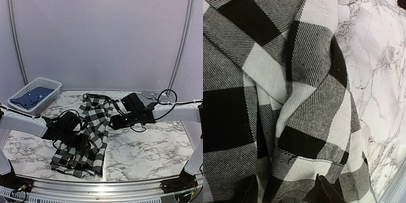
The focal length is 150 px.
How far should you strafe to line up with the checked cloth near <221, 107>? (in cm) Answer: 4 centimeters left.
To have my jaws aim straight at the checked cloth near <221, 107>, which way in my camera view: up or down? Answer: Up.
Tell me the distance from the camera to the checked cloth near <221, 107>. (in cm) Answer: 8 centimeters.
